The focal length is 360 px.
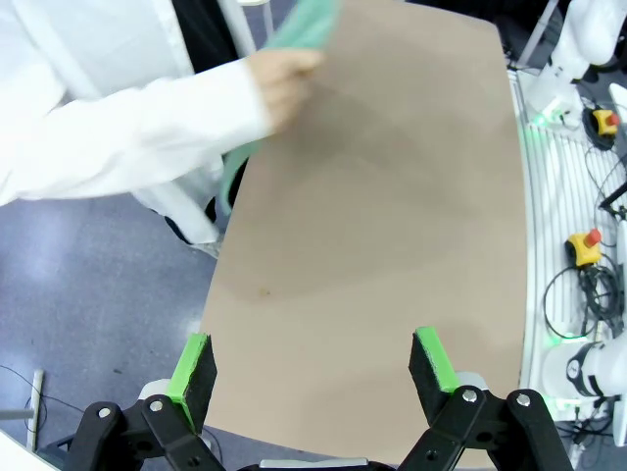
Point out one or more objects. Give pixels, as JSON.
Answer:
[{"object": "towel", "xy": [305, 27]}]

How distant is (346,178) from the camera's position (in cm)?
70.0

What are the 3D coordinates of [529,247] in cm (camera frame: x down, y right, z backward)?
(1.5, 54.8, -78.1)

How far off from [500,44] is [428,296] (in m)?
0.800

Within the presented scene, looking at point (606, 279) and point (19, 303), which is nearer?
point (606, 279)

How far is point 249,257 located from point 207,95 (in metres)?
0.355

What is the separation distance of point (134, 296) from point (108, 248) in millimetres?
316

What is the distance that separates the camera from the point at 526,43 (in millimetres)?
1902

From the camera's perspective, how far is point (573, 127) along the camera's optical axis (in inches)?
33.96

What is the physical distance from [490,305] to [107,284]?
167.3cm

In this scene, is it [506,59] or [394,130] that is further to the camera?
[506,59]

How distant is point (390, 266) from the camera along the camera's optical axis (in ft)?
2.090

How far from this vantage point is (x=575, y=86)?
82.7 centimetres

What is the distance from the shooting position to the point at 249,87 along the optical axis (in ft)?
1.160

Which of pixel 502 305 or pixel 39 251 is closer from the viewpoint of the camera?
pixel 502 305

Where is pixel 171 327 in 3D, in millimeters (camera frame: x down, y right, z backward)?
(389, -637, -1501)

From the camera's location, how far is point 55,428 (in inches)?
51.89

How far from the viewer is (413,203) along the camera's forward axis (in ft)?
2.220
